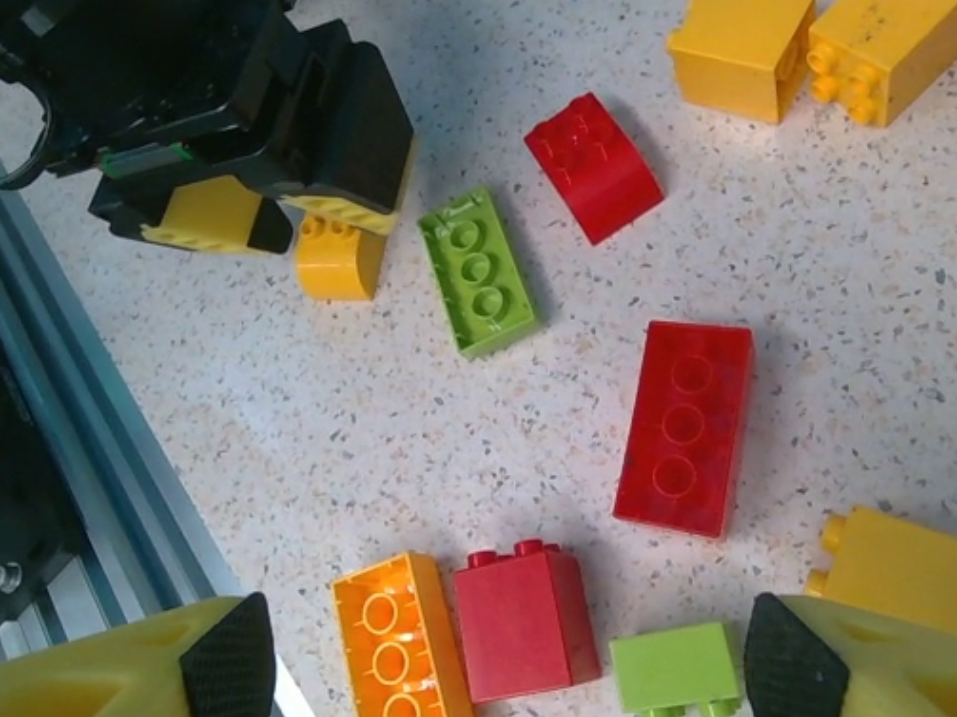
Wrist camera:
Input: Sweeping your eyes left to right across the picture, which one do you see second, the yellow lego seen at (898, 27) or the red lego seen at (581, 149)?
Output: The yellow lego
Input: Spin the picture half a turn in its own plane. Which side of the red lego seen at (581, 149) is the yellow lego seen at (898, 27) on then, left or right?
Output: Left
